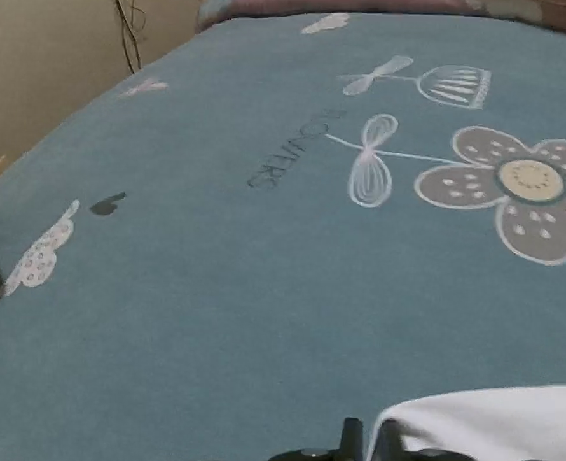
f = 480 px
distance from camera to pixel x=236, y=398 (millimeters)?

About 252mm.

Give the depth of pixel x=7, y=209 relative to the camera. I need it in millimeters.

About 545mm.

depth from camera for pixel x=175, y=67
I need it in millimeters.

About 764mm.

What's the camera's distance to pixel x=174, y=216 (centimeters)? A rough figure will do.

About 40cm.

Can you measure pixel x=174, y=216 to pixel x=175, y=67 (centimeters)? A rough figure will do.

About 46cm.

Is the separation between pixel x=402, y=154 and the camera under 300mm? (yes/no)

No.

